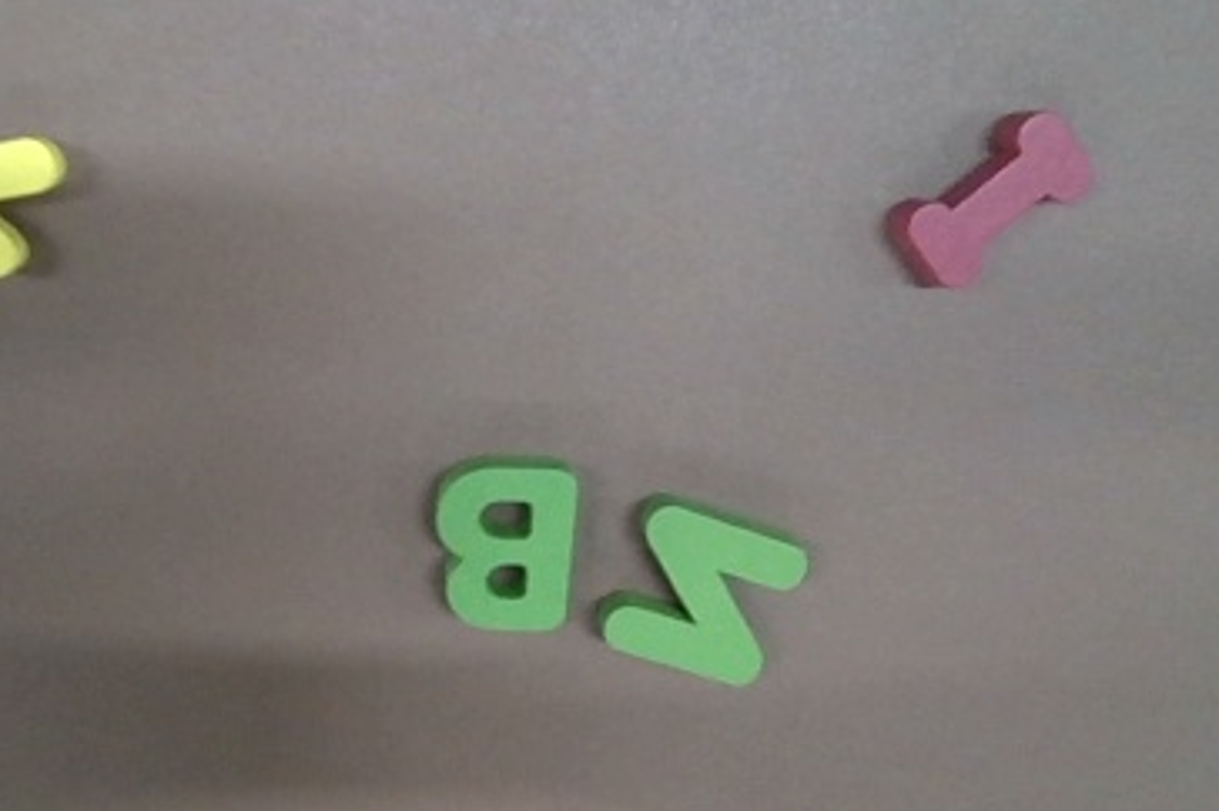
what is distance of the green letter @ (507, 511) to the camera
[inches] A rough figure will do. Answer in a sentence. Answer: From where the picture was taken, the green letter @ (507, 511) is about 9in away.
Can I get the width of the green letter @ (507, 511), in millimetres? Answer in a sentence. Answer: From the image, the width of the green letter @ (507, 511) is estimated at 23mm.
